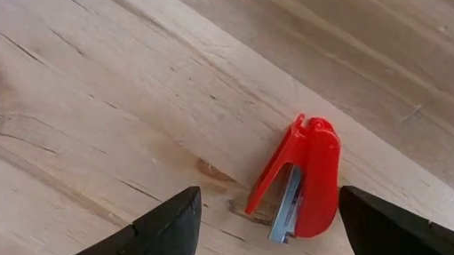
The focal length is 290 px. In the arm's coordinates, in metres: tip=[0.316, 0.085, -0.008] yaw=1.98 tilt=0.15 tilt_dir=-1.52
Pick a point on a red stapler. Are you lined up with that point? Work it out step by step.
Red stapler: pixel (307, 179)
Where the gripper would land: (275, 192)
Gap right in the image ≈ 0.011 m
Gap up in the image ≈ 0.008 m
Image right, in the arm's axes = (cos(yaw), sin(yaw)) = (cos(1.98), sin(1.98)) = (-0.398, 0.917)
Image up, in the arm's axes = (-sin(yaw), cos(yaw)) = (-0.917, -0.398)
Move = gap right * image right + gap up * image up = 0.011 * (-0.398, 0.917) + 0.008 * (-0.917, -0.398) = (-0.012, 0.007) m
Target = tip + move = (0.316, 0.085) + (-0.012, 0.007) = (0.304, 0.092) m
Distance to move = sqrt((-0.012)^2 + 0.007^2) = 0.014 m
Lined up (within 0.02 m)? 0.014 < 0.02, so yes
